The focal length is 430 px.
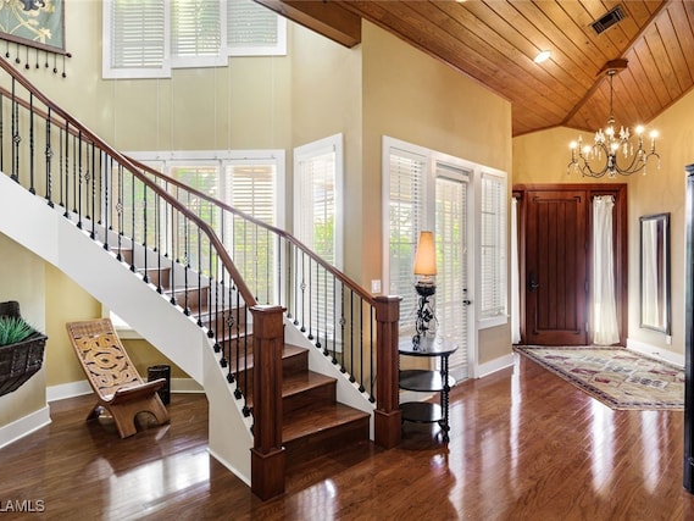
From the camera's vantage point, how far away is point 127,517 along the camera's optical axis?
7.72 feet

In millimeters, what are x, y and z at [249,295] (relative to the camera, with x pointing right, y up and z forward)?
(-601, -218, 2653)

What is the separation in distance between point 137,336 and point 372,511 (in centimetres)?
331

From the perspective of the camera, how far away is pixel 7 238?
11.1ft

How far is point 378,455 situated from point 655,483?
1743 millimetres

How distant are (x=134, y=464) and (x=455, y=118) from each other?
4.20 m

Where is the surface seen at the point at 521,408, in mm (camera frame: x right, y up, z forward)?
(1627, -1376, 3982)

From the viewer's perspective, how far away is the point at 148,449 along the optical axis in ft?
10.5

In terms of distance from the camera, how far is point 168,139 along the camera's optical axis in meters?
4.68

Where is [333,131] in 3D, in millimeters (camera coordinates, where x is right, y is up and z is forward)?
(-119, 1160, 3849)

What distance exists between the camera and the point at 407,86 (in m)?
3.94

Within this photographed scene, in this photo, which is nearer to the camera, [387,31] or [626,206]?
[387,31]

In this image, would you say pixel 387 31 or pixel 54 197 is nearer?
pixel 387 31

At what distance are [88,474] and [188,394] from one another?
1.70 m

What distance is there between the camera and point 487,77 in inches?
185

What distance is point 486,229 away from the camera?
5.03 metres

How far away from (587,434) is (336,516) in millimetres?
2217

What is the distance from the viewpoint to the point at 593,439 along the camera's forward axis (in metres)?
3.28

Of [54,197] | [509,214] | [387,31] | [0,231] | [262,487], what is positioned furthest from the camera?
[509,214]

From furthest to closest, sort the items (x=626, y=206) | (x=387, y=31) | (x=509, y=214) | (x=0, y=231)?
(x=626, y=206) > (x=509, y=214) > (x=387, y=31) > (x=0, y=231)

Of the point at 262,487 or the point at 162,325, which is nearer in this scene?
the point at 262,487

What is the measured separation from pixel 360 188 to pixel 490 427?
89.0 inches

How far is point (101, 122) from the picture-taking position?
4676mm
